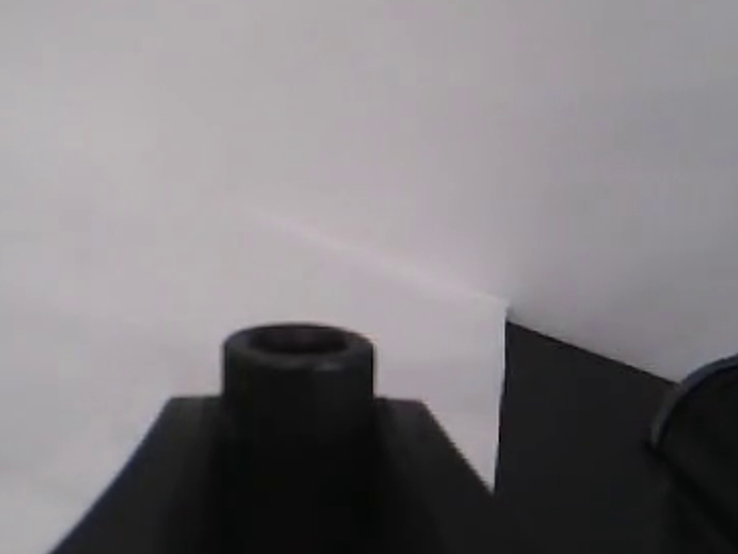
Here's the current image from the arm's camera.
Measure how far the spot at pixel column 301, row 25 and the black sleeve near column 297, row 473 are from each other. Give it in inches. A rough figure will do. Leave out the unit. 24
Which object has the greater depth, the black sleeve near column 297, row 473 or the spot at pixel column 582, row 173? spot at pixel column 582, row 173
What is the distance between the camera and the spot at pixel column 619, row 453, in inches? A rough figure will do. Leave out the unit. 26
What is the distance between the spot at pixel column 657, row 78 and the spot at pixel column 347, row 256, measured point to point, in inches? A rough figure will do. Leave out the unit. 10
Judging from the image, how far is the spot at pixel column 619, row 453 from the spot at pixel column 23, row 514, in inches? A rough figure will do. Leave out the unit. 14
